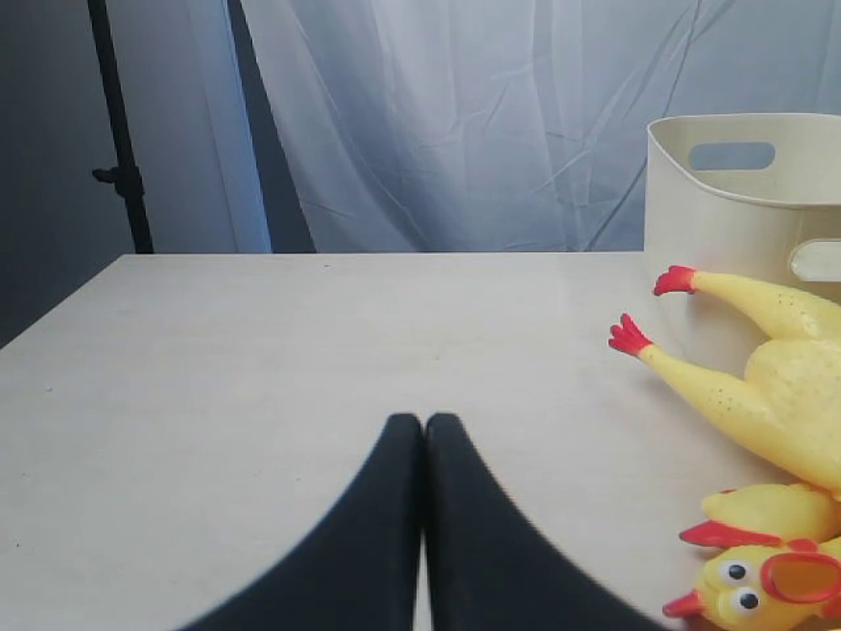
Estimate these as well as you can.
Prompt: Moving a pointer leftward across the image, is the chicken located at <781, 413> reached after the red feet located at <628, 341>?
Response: no

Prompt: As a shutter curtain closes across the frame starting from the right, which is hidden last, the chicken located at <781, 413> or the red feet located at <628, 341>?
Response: the red feet

